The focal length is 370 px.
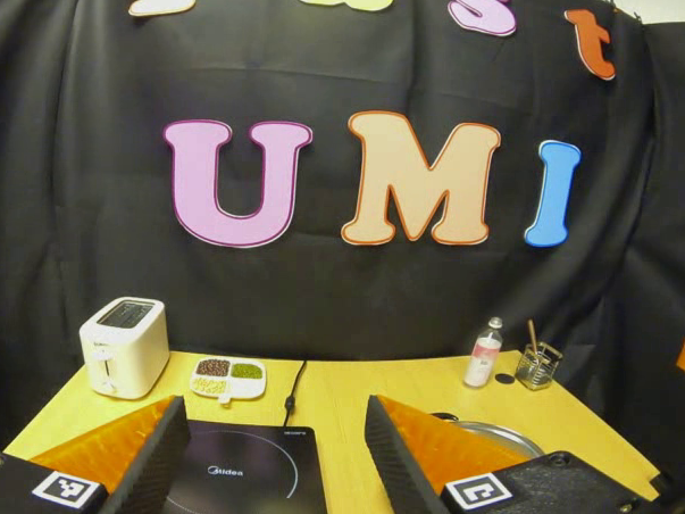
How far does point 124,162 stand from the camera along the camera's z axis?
0.658 metres

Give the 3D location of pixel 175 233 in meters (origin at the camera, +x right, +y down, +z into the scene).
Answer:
(-0.356, -0.056, 0.717)

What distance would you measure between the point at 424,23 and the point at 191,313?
953 mm

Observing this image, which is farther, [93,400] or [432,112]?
[432,112]

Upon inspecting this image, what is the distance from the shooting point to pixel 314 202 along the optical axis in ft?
2.479

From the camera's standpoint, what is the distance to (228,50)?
25.30 inches

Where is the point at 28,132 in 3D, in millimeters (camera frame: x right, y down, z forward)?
(-702, -325, 549)

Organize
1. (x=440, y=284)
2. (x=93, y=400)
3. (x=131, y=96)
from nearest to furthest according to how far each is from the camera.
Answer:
(x=93, y=400) < (x=131, y=96) < (x=440, y=284)

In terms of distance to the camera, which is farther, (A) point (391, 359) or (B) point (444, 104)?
(A) point (391, 359)

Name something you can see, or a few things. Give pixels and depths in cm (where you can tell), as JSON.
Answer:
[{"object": "flat black induction cooktop", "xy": [240, 500], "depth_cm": 35.2}, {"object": "white toaster", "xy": [122, 347], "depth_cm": 52.8}, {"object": "shallow round metal pot", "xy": [493, 433]}, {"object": "small clear bottle", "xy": [484, 353]}, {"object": "black cord", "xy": [291, 398]}, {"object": "glass cup", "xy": [536, 367]}]

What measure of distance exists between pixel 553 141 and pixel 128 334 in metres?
1.110

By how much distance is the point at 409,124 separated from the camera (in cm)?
74.1

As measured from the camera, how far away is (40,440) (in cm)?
36.8

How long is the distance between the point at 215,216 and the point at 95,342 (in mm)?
380

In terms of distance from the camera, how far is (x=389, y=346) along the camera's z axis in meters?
0.872

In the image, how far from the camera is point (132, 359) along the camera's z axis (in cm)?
54.5

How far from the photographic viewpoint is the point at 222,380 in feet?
2.258

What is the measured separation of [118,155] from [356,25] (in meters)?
0.637
